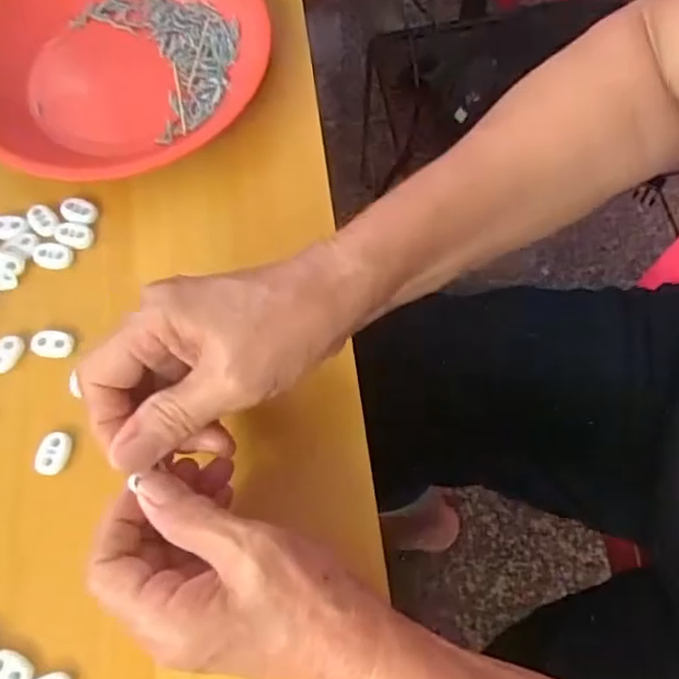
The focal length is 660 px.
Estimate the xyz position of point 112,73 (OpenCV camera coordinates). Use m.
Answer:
(-0.148, -0.174, 0.454)

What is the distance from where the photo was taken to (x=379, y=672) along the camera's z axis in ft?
0.818

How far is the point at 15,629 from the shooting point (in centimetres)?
31.9

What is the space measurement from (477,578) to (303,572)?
61.3 cm

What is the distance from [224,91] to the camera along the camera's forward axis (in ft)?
1.418

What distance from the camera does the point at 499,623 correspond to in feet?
2.541

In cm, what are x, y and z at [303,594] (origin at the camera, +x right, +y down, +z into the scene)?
(-1.4, 9.9, 25.2)

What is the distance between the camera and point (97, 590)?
0.263 metres

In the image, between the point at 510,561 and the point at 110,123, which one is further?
the point at 510,561

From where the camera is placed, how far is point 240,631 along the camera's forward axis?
250mm

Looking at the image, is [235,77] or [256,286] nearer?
[256,286]

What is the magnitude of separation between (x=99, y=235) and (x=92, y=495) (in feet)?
0.515

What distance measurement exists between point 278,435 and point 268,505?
0.127ft

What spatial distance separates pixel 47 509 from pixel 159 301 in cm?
14.4

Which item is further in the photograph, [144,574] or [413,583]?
[413,583]

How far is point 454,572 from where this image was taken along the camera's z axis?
805mm

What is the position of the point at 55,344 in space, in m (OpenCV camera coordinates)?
(-0.156, 0.004, 0.376)

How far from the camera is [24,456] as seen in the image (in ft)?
1.164

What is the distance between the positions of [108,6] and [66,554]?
36.5 centimetres

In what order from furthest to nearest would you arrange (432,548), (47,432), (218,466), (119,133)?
(432,548) → (119,133) → (47,432) → (218,466)

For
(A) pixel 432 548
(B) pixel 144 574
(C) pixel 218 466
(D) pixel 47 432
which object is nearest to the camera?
(B) pixel 144 574

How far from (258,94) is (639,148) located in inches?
8.88

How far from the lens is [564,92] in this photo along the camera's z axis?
323mm
